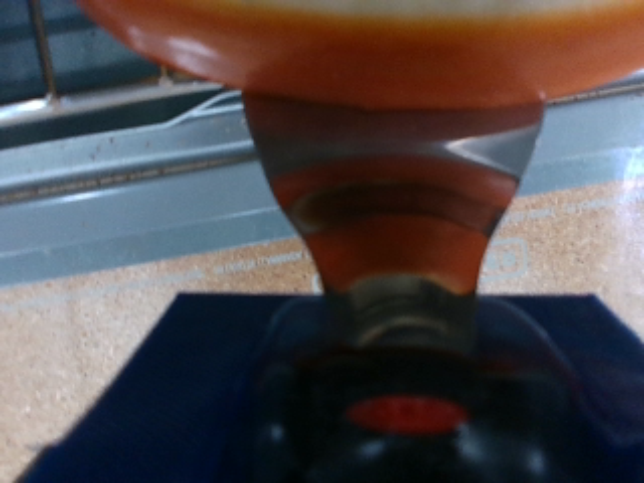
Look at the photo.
- Which one is closer up, the spot at <252, 276> or the spot at <51, 172>?
A) the spot at <51, 172>
B) the spot at <252, 276>
- A
- What's the range from the camera to the spot at <248, 214>?
A) 34 mm
B) 359 mm
C) 164 mm
D) 75 mm
- C
- Need depth of the spot at <137, 274> from the camera.
A) 154 mm
B) 348 mm
C) 231 mm
- C
- In terms of depth, which comes first from the camera: the spot at <596, 256> or the spot at <580, 115>?
A) the spot at <580, 115>
B) the spot at <596, 256>
- A
